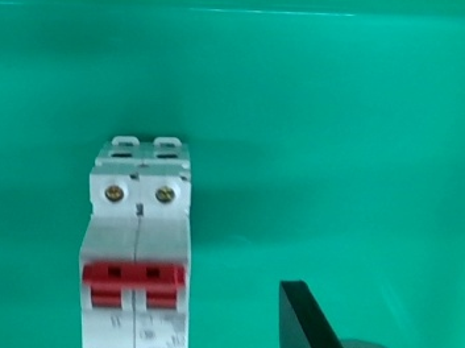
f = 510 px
Panning which way, left or right, would bring the breaker through the centre of the view before it exits?

left

If the camera wanted to lean toward the green tray at pixel column 373, row 104, which way would it lean, right or left?

right

For the green tray at pixel column 373, row 104 to come late in a sideways sweep across the picture, which side should the sweep start on, left or right?

left

